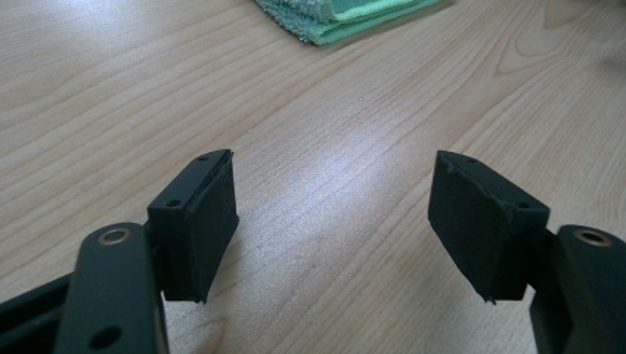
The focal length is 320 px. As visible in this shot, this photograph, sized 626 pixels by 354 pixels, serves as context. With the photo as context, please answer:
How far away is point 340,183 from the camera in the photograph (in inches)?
4.98

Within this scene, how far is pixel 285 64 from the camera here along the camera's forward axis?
16.0 centimetres

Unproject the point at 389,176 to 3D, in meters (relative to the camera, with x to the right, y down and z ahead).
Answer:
(0.031, 0.000, 0.131)

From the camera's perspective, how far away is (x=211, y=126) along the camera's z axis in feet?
0.44

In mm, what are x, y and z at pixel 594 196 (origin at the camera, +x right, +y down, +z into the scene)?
(120, 8, 136)

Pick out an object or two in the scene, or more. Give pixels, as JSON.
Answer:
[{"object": "cloth", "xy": [347, 12]}]

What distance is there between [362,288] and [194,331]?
53 mm

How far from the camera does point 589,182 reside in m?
0.14

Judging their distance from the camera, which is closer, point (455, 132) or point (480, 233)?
point (480, 233)

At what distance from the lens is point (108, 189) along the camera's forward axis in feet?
0.38

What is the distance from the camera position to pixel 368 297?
0.342ft

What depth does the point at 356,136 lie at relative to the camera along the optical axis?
0.14 m

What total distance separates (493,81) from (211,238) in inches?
6.52

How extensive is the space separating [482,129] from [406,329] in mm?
100

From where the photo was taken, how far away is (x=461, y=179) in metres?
0.09

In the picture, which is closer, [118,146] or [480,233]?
[480,233]

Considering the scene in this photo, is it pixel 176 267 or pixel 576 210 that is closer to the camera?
pixel 176 267

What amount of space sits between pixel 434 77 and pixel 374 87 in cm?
3.6
